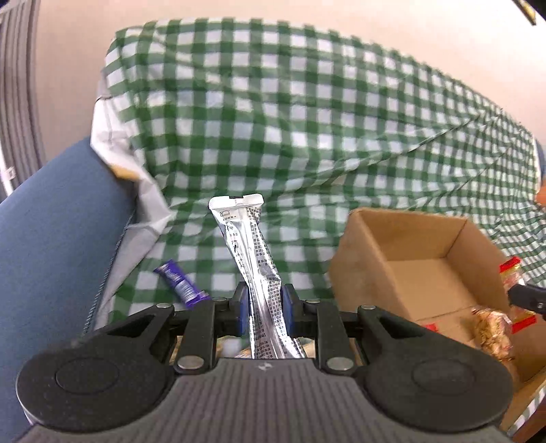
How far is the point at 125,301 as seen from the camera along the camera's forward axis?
1.005ft

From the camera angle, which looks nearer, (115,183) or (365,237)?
(365,237)

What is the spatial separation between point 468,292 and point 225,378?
495 millimetres

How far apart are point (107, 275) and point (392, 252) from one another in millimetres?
458

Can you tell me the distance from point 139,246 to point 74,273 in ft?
0.431

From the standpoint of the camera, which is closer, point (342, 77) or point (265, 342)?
point (265, 342)

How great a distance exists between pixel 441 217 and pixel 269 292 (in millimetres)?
381

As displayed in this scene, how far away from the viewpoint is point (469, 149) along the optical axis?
1.910 feet

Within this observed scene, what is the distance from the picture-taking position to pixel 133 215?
0.431 meters

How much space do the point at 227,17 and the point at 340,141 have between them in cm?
38.1

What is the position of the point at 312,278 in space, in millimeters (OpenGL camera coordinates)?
(73, -80, -401)

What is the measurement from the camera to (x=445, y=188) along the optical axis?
583 mm

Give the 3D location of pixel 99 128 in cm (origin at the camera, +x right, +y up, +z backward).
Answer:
(-28.4, 17.0, -33.7)

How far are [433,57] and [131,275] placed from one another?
3.355 feet

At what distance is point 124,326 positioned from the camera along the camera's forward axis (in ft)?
0.241

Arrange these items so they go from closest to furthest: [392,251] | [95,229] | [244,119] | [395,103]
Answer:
[95,229]
[392,251]
[244,119]
[395,103]

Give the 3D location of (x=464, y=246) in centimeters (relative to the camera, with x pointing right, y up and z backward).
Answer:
(38.5, -3.6, -38.3)

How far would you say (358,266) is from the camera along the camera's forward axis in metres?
0.308

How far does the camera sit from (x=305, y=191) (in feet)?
1.776

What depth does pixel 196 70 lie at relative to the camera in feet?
1.311

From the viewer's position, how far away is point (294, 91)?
47.4 centimetres

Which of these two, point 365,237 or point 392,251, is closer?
point 365,237

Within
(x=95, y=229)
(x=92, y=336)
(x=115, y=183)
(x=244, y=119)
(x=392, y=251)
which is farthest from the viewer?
(x=244, y=119)
